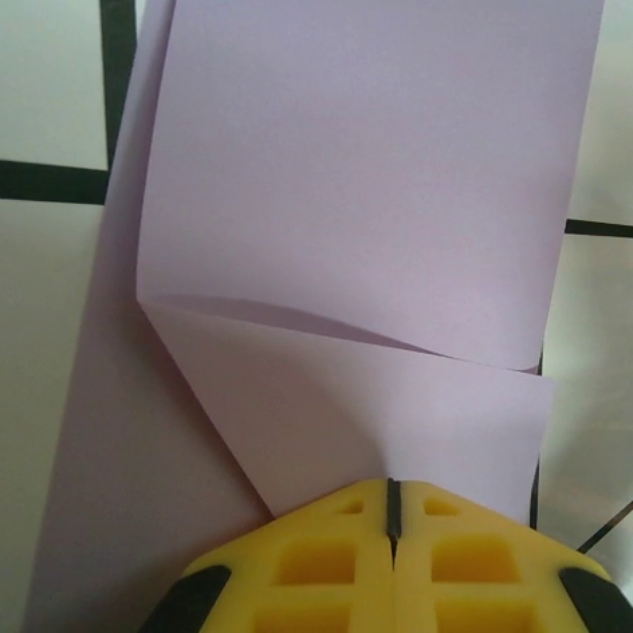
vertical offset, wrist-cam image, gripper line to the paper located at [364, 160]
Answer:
up 5.6 cm
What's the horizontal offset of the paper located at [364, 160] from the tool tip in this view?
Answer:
left 0.5 cm
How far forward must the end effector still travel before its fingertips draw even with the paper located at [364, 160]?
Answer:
2.3 cm
